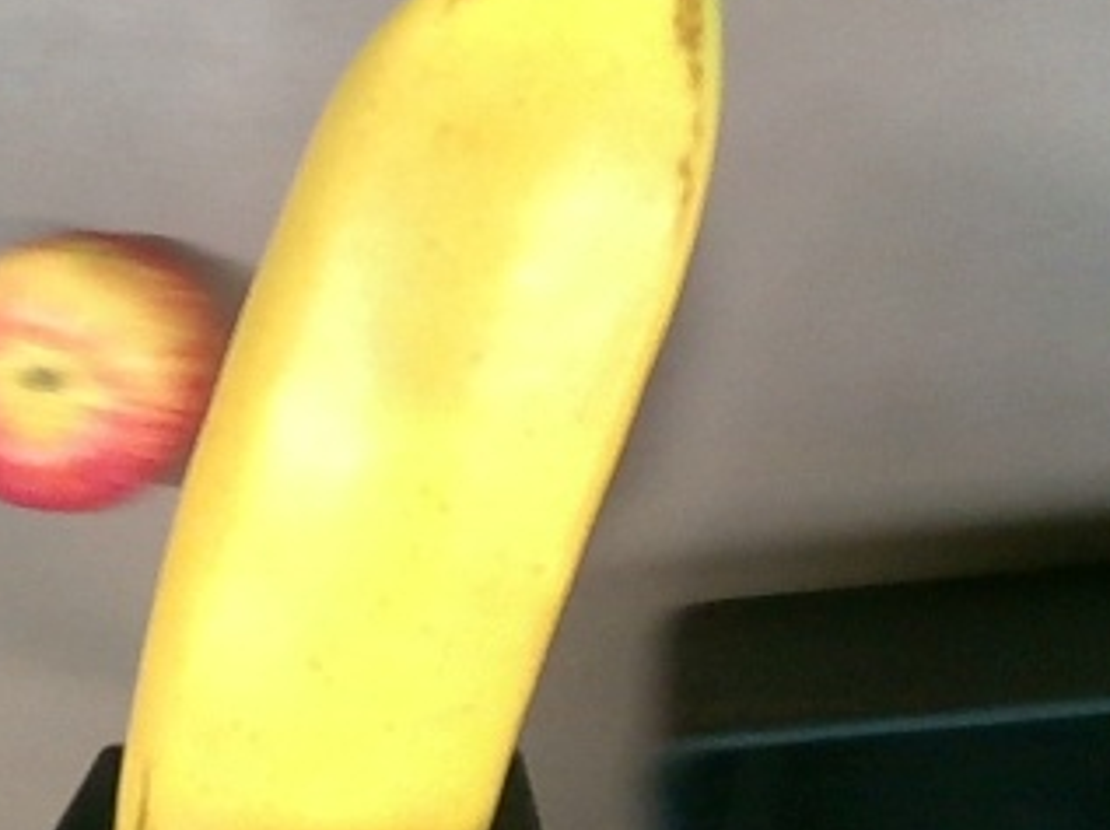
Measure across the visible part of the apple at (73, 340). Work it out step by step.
Actual size ~ 7.0 cm
Opposite edges: (73, 236), (73, 513)
Apparent size = 513 - 236 = 277 px
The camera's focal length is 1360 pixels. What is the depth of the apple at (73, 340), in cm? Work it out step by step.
Depth = focal length * actual size / apparent size = 1360 * 7.0 / 277 = 34.4 cm
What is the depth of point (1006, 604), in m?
0.357
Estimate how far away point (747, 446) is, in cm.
37.9
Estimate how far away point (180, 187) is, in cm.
38.7
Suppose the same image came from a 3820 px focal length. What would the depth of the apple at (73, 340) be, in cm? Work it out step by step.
Depth = focal length * actual size / apparent size = 3820 * 7.0 / 277 = 96.5 cm
